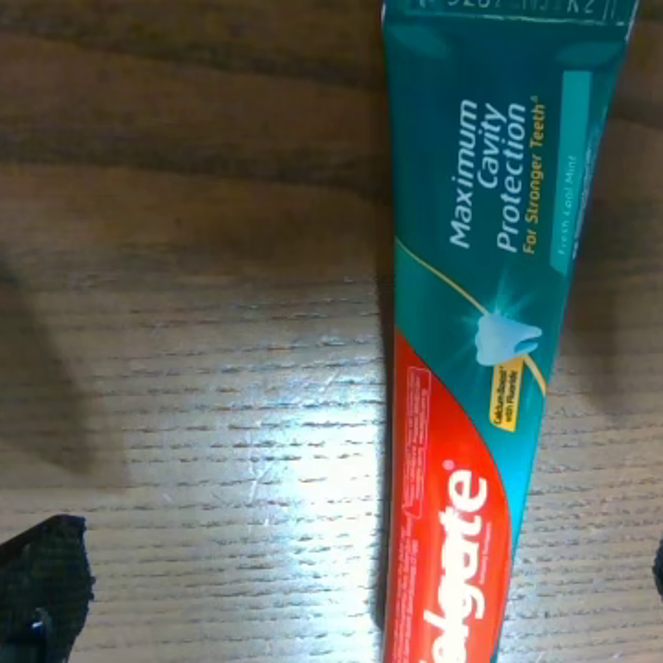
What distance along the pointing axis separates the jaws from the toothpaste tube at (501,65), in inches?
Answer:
approximately 0.6 inches
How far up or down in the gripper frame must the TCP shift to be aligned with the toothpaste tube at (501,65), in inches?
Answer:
2.7 inches up
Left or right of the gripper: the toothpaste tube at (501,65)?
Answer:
right
